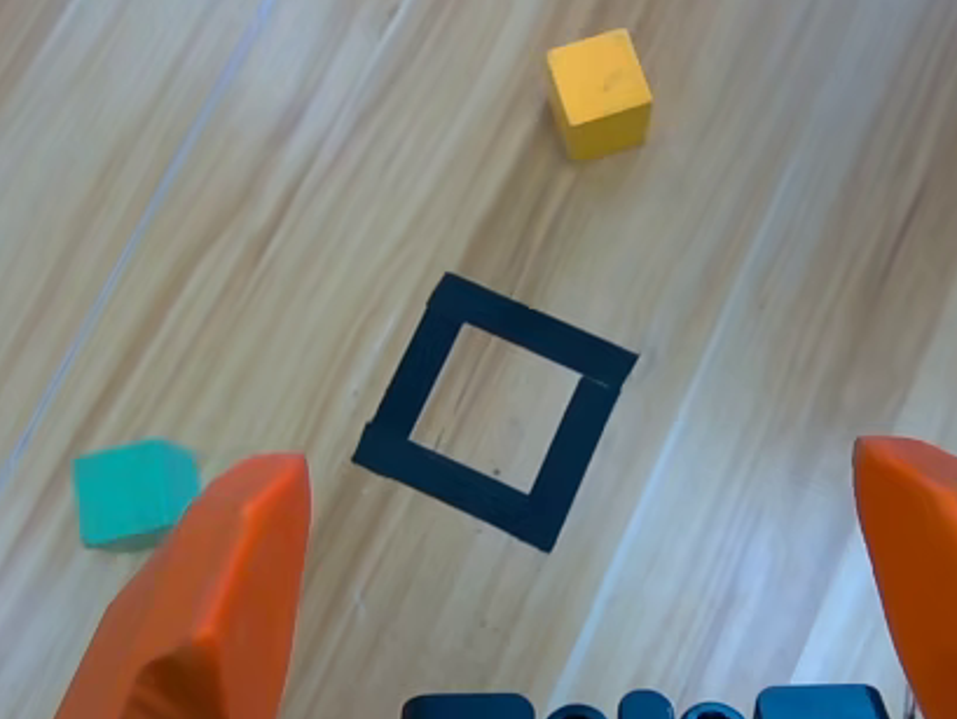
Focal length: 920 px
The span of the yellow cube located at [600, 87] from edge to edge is 4.4 centimetres.
